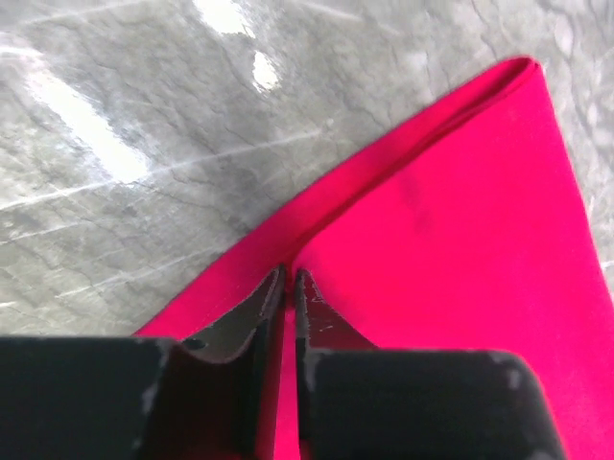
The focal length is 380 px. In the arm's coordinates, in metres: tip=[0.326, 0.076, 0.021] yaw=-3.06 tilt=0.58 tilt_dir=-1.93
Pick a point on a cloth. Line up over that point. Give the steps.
Cloth: at (444, 240)
Going straight down, the gripper lands at: (286, 267)
Gap right in the image ~ 0.071 m
Gap up in the image ~ 0.007 m
Image right, in the arm's axes = (cos(yaw), sin(yaw)) = (cos(-3.06), sin(-3.06)) = (-0.997, -0.082)
Image up, in the arm's axes = (-sin(yaw), cos(yaw)) = (0.082, -0.997)
Move = gap right * image right + gap up * image up = 0.071 * (-0.997, -0.082) + 0.007 * (0.082, -0.997) = (-0.070, -0.013) m
Goal = tip + move = (0.326, 0.076) + (-0.070, -0.013) = (0.256, 0.063) m
Length of the move = sqrt((-0.070)**2 + (-0.013)**2) = 0.071 m
Lined up to begin with (within 0.02 m)? 0.071 >= 0.02, so no
